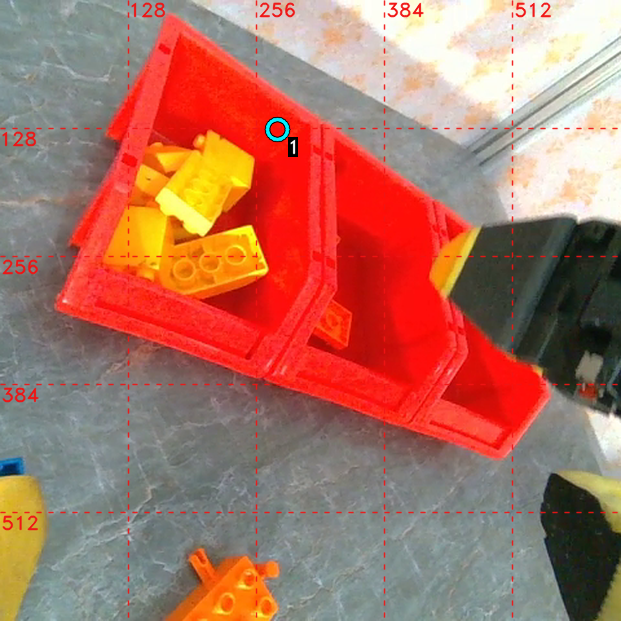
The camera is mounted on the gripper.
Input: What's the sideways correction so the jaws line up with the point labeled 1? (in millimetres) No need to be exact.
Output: My estimate is 10 millimeters left.
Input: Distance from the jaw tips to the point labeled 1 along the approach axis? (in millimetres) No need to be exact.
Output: 299 millimeters along the approach axis.
